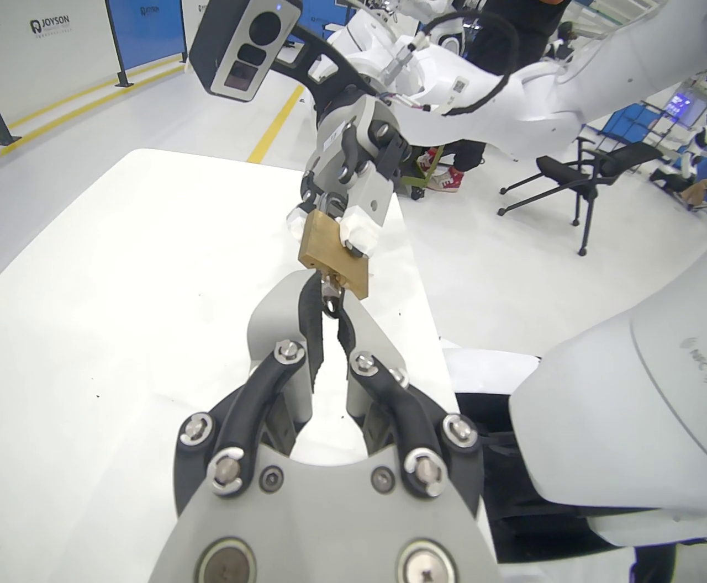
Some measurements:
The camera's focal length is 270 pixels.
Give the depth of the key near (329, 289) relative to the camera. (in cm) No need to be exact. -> The depth is 13 cm.
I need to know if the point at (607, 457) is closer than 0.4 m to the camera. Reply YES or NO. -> YES
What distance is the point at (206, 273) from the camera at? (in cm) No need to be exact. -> It's roughly 37 cm from the lens.
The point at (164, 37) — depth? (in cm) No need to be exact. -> Depth: 265 cm.
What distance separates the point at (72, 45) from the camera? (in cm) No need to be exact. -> About 169 cm from the camera.
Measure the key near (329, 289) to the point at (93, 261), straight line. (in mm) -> Around 389 mm, point to point.
